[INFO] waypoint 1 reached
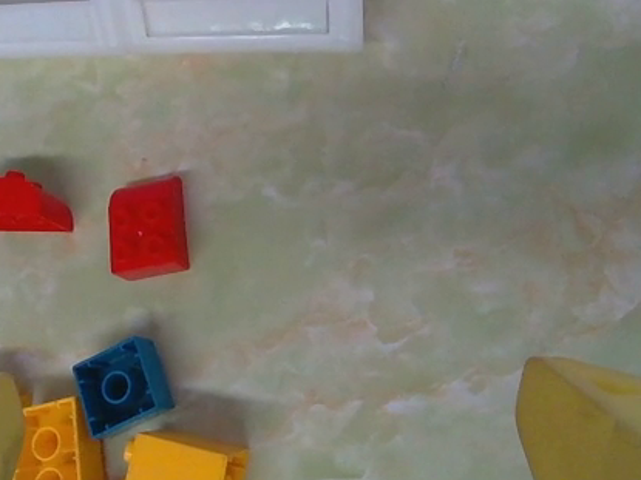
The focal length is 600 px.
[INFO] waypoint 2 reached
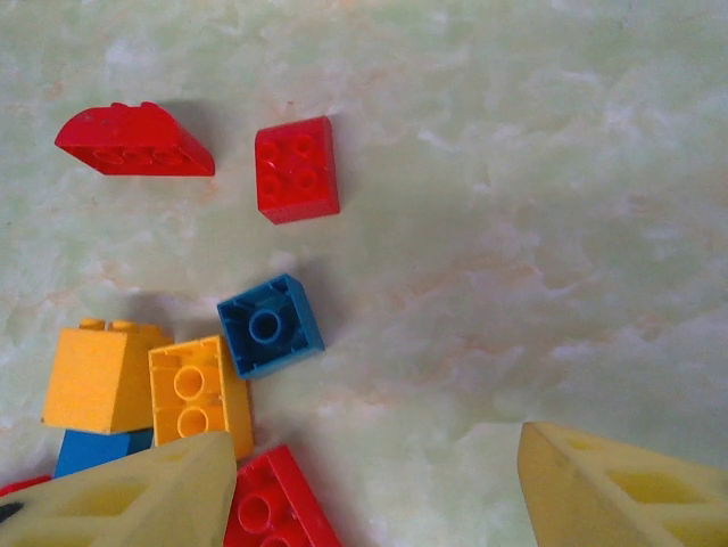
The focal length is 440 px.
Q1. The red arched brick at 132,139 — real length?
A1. 6.4 centimeters

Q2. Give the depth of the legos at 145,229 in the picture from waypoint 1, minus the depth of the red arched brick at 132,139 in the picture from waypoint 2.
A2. 8.5 centimeters

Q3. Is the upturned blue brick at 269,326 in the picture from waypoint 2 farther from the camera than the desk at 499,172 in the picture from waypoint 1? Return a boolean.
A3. false

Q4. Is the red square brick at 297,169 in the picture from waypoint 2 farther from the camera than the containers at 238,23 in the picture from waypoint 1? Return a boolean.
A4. false

